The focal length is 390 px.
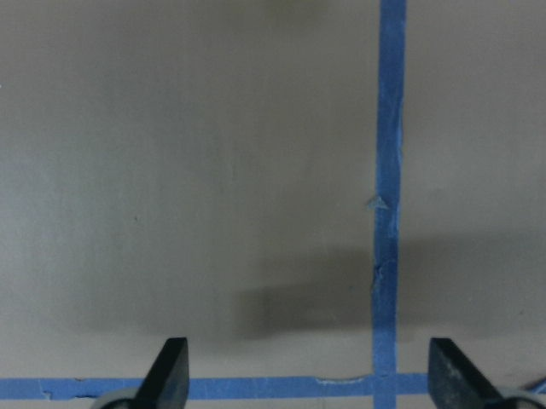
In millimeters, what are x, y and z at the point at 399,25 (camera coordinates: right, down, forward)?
(48, -70, 155)

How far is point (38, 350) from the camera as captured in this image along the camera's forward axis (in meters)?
0.172

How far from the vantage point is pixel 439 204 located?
0.544ft

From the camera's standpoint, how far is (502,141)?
163mm

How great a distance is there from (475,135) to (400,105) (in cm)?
3.4

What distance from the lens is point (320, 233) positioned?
16.7cm

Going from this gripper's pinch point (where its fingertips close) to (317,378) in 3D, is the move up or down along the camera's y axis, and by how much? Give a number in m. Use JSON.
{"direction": "down", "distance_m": 0.019}

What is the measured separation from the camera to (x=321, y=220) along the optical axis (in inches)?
6.54

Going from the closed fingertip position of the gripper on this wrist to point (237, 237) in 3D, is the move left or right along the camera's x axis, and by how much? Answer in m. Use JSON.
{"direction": "left", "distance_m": 0.028}

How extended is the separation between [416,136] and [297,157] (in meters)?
0.050

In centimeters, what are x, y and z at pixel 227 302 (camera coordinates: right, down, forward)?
(-2.1, 4.3, 17.0)

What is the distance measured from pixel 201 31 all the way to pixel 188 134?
41 mm

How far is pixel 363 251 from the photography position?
167mm

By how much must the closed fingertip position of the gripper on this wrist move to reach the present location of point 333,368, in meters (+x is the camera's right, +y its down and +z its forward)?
(0.013, 0.015, 0.014)

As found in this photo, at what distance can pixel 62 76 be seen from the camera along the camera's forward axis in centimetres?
15.8

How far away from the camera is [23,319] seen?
170 mm

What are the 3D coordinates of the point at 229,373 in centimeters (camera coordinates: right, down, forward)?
(-2.1, 7.5, 17.4)

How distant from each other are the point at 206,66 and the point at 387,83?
7.3 centimetres

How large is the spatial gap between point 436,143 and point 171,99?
109 mm

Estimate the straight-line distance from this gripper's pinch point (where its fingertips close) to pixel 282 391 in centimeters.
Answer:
3.0

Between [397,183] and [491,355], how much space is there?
0.089 meters

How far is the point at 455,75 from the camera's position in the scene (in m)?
0.159
